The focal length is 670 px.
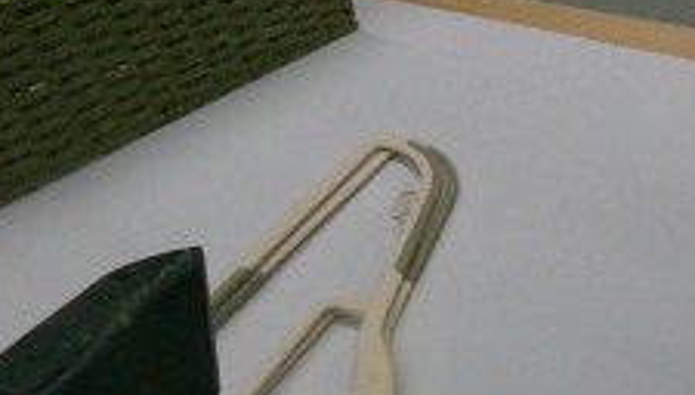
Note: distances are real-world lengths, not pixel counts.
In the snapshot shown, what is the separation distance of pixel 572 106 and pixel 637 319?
0.191m

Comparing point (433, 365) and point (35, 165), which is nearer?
point (433, 365)

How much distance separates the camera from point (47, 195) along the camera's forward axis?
18.49 inches

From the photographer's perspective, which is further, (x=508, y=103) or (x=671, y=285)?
(x=508, y=103)

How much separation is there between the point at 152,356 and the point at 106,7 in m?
0.436

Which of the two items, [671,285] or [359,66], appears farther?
[359,66]

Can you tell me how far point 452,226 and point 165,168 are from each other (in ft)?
0.694

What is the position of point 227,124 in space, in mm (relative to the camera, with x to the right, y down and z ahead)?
(-82, -51, 501)

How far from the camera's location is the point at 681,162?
34.8 cm

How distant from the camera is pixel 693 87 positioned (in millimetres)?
406

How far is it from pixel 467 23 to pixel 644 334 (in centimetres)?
37.4

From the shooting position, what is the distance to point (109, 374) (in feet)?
0.237

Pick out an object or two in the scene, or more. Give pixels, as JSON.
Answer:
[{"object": "hanger", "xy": [375, 393]}]

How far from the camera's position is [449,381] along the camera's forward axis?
0.875 feet

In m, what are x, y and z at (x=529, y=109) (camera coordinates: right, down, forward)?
(0.120, -0.058, 0.430)

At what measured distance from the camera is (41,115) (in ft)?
1.526

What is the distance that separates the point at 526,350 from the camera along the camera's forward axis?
0.883 ft

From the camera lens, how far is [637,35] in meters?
0.525
